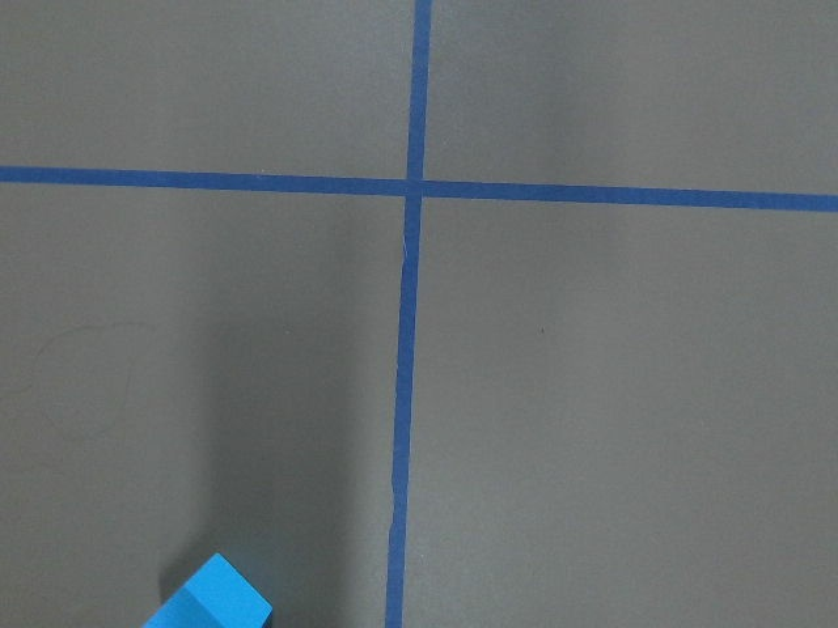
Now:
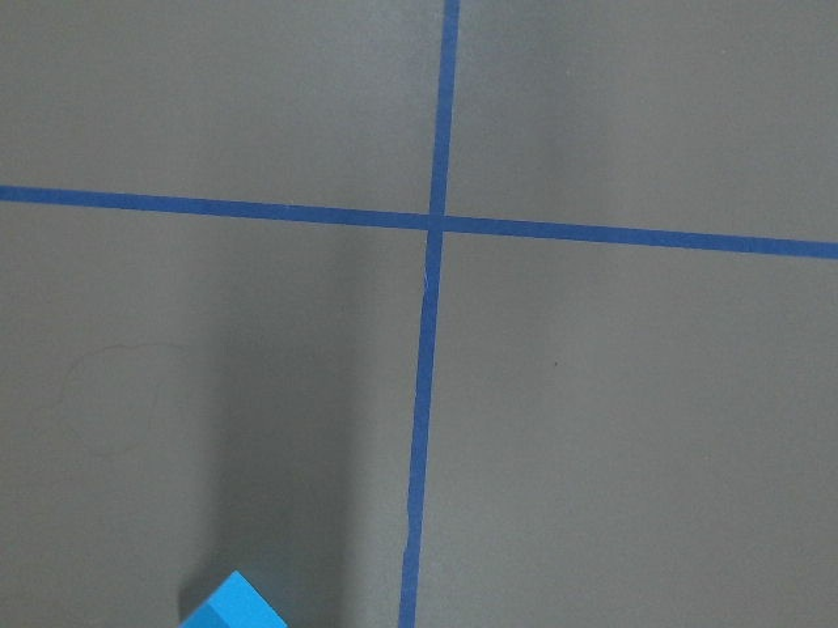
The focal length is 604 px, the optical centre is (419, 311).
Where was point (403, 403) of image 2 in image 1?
[385, 377]
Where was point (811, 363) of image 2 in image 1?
[813, 324]
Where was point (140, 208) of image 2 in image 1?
[108, 183]
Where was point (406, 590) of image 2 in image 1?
[393, 569]
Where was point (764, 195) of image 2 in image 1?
[760, 148]
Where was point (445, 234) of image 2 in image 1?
[424, 200]
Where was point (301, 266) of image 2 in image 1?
[276, 237]
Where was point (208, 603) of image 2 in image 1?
[186, 586]
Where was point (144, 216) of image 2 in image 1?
[112, 191]
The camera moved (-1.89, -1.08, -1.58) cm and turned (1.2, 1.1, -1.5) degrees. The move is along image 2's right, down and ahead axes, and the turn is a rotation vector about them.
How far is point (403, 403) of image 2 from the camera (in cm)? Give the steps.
Match in image 1: (385, 377)
Lens distortion: small
Corrected for the turn = (385, 377) rotated by (-1.2, -1.1, 1.5) degrees = (371, 389)
Parallax in x = 371 - 403 = -32 px
Pixels from centre = 371 - 419 = -48 px
Depth = (focal length · move right - pixels from centre · move ahead) / parallax = (604 · (-1.89) - (-48) · (-1.58)) / (-32) = (-1141.56 - 75.84) / (-32) = -1217.4 / (-32) = 38.0 cm
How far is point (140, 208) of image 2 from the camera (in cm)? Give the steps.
Match in image 1: (108, 183)
Lens distortion: small
Corrected for the turn = (108, 183) rotated by (-1.2, -1.1, 1.5) degrees = (98, 187)
Parallax in x = 98 - 140 = -42 px
Pixels from centre = 98 - 419 = -321 px
Depth = (focal length · move right - pixels from centre · move ahead) / parallax = (604 · (-1.89) - (-321) · (-1.58)) / (-42) = (-1141.56 - 507.18) / (-42) = -1648.74 / (-42) = 39.3 cm
